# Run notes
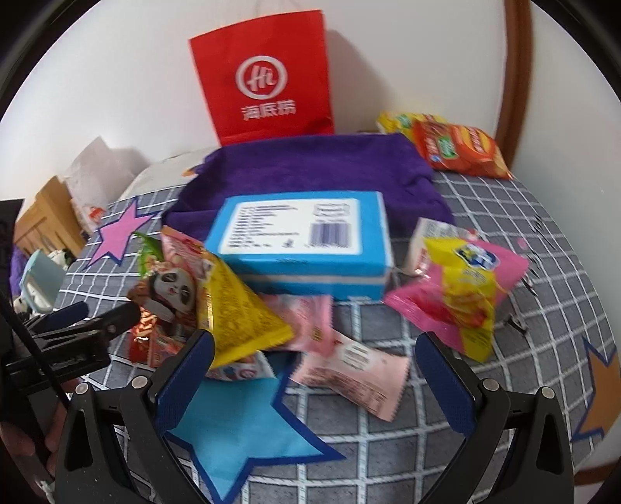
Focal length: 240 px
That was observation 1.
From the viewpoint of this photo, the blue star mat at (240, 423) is 6 inches away.
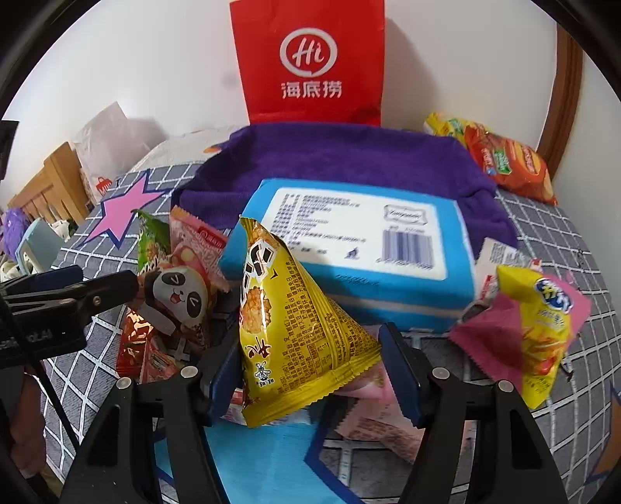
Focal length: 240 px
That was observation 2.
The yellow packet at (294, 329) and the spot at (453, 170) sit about 12 inches from each other.
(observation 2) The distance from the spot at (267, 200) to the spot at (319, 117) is 10 inches.
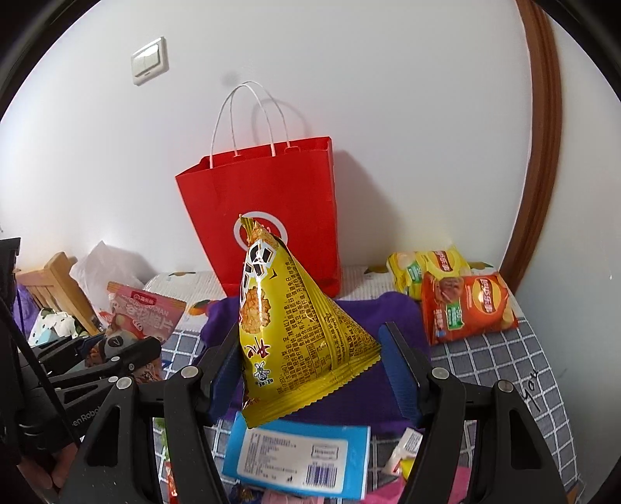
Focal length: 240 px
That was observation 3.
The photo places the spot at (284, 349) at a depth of 3 inches.
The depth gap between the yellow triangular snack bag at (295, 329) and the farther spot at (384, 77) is 8 inches.
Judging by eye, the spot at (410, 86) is 12 inches from the camera.
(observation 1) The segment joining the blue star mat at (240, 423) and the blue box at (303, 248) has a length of 6 inches.
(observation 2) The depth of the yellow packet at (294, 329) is 4 inches.
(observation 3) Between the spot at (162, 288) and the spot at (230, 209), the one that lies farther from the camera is the spot at (162, 288).
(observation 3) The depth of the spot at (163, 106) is 12 inches.
